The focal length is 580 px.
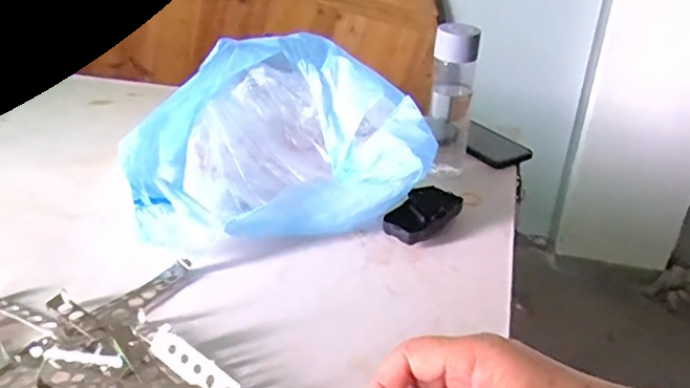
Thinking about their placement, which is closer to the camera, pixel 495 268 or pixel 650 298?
pixel 495 268

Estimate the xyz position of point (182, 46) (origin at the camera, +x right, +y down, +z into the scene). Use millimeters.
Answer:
(-410, -373, 1475)

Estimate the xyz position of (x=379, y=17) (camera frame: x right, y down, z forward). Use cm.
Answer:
(8.9, -46.2, 152.4)

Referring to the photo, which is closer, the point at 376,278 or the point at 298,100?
the point at 376,278

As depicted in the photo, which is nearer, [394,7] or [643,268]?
[394,7]

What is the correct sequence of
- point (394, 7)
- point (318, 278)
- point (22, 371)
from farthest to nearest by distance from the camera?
1. point (394, 7)
2. point (318, 278)
3. point (22, 371)

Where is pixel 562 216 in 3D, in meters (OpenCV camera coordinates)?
(0.655, 0.068, 1.755)

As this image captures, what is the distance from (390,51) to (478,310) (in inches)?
44.16

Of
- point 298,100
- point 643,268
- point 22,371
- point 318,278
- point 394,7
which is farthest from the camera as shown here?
point 643,268

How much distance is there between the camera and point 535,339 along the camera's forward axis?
1.65 m

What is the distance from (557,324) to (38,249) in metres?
1.43

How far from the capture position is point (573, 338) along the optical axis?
1692mm

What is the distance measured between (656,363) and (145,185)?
1576mm

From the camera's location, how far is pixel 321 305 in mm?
578

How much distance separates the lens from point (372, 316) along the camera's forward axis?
573 mm

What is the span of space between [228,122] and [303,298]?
26.3cm

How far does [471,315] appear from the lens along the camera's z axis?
1.854 ft

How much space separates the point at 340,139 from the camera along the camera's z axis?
646 mm

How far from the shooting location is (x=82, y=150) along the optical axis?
0.82 meters

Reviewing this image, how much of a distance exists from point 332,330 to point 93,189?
0.39 metres

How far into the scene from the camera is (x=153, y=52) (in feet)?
5.22

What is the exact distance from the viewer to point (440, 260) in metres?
0.64

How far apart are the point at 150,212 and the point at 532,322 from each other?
134.3 cm
